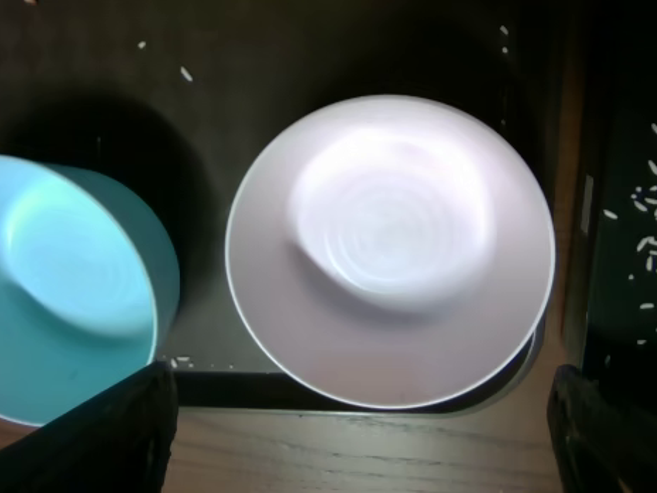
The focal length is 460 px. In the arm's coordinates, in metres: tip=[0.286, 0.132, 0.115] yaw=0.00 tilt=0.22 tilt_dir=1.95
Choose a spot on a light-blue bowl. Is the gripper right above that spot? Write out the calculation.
Light-blue bowl: at (44, 265)
Spot straight below the gripper: (379, 253)
Gap right in the image ~ -0.170 m
Gap up in the image ~ -0.013 m
Image right, in the arm's axes = (cos(yaw), sin(yaw)) = (cos(0.00), sin(0.00)) = (1.000, 0.000)
Image up, in the arm's axes = (-sin(yaw), cos(yaw)) = (0.000, 1.000)
Move = gap right * image right + gap up * image up = -0.170 * (1.000, 0.000) + (-0.013) * (0.000, 1.000) = (-0.170, -0.013) m
Goal = tip + move = (0.286, 0.132) + (-0.170, -0.013) = (0.116, 0.119) m
Distance to move = sqrt((-0.170)**2 + (-0.013)**2) = 0.170 m
Lined up (within 0.02 m)? 0.170 >= 0.02, so no
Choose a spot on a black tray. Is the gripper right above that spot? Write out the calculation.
Black tray: at (41, 84)
Spot straight below the gripper: (379, 253)
Gap right in the image ~ -0.156 m
Gap up in the image ~ 0.075 m
Image right, in the arm's axes = (cos(yaw), sin(yaw)) = (cos(0.00), sin(0.00)) = (1.000, 0.000)
Image up, in the arm's axes = (-sin(yaw), cos(yaw)) = (0.000, 1.000)
Move = gap right * image right + gap up * image up = -0.156 * (1.000, 0.000) + 0.075 * (0.000, 1.000) = (-0.156, 0.075) m
Goal = tip + move = (0.286, 0.132) + (-0.156, 0.075) = (0.130, 0.207) m
Distance to move = sqrt((-0.156)**2 + 0.075**2) = 0.173 m
Lined up (within 0.02 m)? 0.173 >= 0.02, so no
